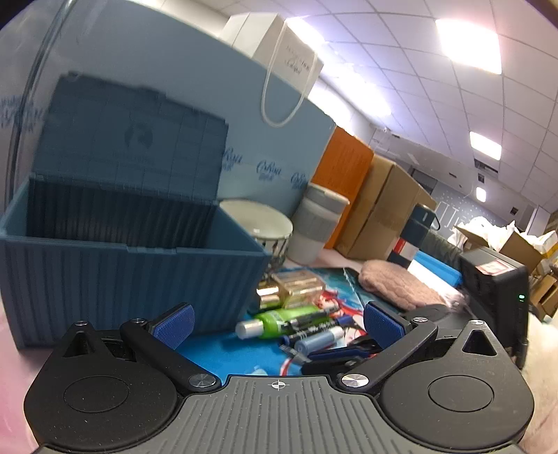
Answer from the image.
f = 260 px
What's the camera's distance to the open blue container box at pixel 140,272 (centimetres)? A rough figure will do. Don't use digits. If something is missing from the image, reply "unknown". fifteen centimetres
